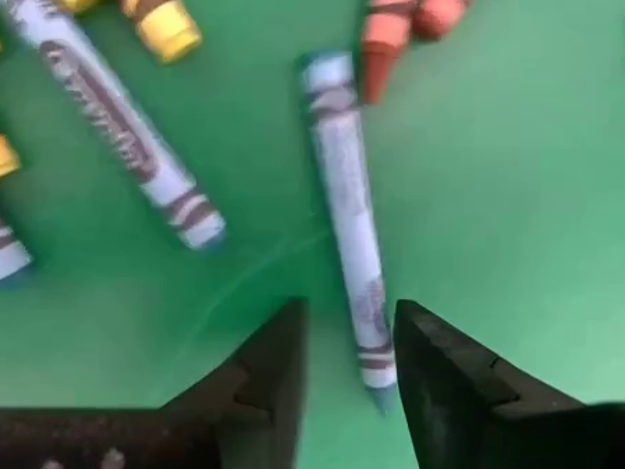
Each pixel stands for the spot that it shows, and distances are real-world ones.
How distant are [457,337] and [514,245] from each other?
47mm

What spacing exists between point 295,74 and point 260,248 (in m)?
0.037

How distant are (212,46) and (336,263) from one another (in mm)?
52

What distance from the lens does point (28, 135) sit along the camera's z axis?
79 mm

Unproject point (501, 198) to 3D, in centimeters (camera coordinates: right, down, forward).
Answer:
(4.8, -0.9, 11.3)

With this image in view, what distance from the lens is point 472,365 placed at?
0.232 ft

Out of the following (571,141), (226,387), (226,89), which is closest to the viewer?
(226,387)

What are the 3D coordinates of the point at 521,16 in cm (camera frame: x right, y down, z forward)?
(4.8, -5.0, 10.4)

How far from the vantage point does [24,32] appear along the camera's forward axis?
0.232 ft

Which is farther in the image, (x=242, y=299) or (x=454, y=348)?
(x=242, y=299)

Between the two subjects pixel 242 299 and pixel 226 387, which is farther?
pixel 242 299

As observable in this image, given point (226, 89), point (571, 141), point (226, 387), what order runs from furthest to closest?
1. point (571, 141)
2. point (226, 89)
3. point (226, 387)

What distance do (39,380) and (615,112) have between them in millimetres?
152

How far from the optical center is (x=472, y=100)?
0.344 feet

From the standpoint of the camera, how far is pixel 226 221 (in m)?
0.093

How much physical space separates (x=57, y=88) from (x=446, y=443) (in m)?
0.089

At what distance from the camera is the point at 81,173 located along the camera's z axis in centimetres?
8.3

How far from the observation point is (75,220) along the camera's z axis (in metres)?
0.085

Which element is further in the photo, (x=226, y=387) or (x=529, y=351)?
(x=529, y=351)

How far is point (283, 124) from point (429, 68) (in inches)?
1.39

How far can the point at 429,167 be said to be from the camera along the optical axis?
4.15 inches

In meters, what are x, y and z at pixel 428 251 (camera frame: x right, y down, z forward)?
(0.028, 0.004, 0.110)

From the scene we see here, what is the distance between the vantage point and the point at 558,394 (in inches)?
2.45
